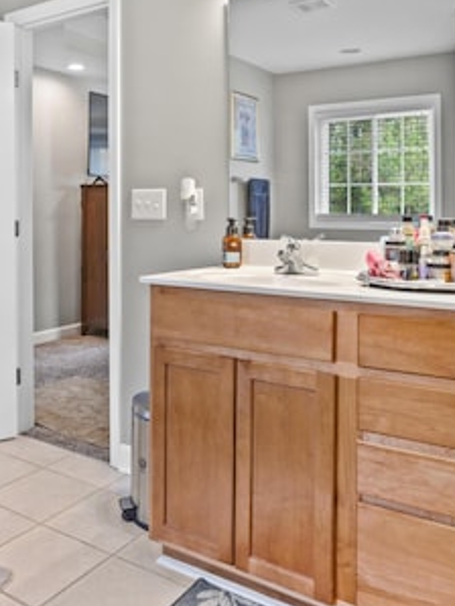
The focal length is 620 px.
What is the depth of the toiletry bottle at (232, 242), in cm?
239.5
